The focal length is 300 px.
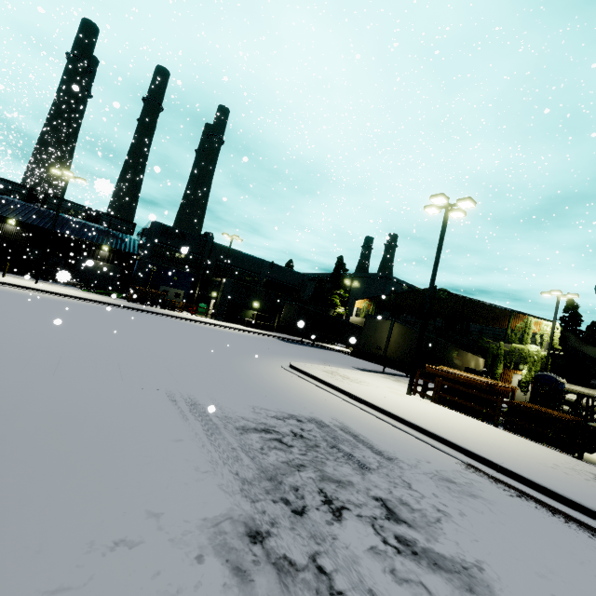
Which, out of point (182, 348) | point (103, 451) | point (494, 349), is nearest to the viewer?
point (103, 451)

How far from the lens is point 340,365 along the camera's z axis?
72.9 feet

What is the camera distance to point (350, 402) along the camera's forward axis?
11.0 metres

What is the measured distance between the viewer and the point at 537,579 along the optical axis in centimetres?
387

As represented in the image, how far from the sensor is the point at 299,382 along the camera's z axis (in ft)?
41.4

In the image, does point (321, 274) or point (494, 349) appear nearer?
point (494, 349)

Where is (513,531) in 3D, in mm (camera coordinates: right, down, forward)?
(3558, 3850, 4918)

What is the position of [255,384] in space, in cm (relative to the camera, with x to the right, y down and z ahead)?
(-149, 304, 1050)

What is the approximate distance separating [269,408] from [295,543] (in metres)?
4.80

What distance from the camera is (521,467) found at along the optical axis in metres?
7.48

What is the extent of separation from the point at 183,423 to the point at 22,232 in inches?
1732

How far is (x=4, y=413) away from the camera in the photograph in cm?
474

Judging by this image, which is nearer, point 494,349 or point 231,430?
point 231,430

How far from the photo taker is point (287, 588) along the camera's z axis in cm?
287

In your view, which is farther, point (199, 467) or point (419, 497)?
point (419, 497)

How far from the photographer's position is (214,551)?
3070 millimetres

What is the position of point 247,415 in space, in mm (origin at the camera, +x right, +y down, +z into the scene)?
(-1229, 2852, 7215)

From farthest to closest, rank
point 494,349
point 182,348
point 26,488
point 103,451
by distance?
point 494,349 > point 182,348 > point 103,451 > point 26,488

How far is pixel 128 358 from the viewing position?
9867 mm

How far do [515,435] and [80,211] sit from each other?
169ft

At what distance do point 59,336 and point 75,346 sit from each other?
1.44 metres

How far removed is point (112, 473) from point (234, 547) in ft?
6.32

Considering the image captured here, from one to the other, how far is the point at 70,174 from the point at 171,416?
28.5 meters
